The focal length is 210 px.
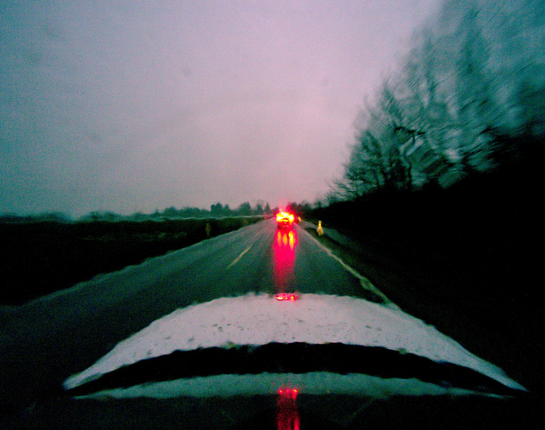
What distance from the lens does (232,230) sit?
77.8ft

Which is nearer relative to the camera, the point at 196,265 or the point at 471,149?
the point at 196,265

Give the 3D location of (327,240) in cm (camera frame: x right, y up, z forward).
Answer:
(344, -155, 1329)

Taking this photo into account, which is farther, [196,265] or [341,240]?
[341,240]

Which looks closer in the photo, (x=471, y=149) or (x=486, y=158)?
(x=486, y=158)

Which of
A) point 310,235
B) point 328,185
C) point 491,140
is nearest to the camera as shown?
point 491,140

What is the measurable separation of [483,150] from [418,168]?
6359 mm

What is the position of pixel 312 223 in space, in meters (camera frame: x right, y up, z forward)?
(3.07, -0.61, 16.36)

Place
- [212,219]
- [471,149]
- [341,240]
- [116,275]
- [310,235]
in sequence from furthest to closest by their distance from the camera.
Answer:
[212,219], [310,235], [341,240], [471,149], [116,275]

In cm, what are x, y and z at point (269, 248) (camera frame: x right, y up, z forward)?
(-12, -146, 949)

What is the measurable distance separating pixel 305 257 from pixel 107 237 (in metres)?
34.9

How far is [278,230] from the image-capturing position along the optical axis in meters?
22.6

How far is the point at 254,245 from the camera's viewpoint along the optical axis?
10427mm

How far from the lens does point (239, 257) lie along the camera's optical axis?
7.62 metres

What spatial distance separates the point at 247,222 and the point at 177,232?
11.3m

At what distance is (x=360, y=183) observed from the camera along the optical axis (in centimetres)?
2034

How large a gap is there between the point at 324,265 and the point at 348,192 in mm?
26860

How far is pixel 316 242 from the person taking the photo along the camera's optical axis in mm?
11928

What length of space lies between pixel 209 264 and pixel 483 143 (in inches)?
467

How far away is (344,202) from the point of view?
28.6m

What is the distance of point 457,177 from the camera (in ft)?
29.6

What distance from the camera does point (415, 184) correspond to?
13047 mm

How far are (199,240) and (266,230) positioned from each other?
6.51 meters
